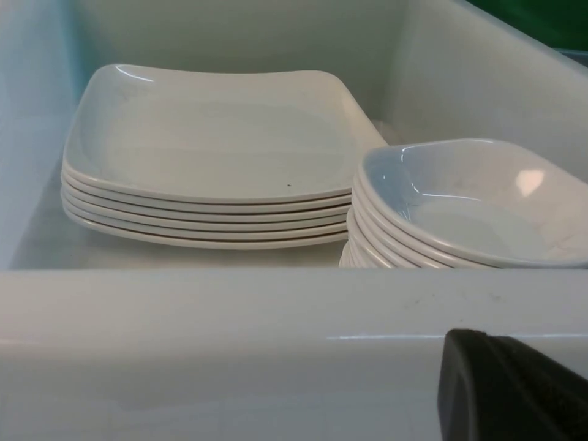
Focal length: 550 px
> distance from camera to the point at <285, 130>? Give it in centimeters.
Maybe 47.3 cm.
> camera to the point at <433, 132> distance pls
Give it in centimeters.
About 51.4 cm.
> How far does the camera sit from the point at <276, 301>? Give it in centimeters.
12.6 cm or so.
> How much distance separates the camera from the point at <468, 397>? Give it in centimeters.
Looks like 8.7 cm.
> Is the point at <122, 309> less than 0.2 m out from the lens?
Yes.
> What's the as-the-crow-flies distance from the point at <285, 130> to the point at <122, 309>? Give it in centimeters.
Around 36.7 cm.
